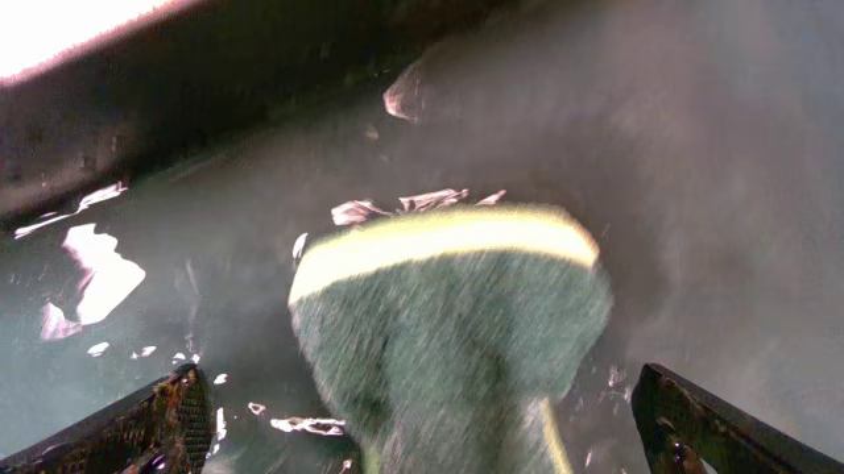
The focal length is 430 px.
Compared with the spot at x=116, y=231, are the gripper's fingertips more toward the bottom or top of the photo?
Bottom.
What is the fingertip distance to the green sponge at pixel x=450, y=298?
Around 26 mm.
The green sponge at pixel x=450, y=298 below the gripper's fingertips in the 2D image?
No.
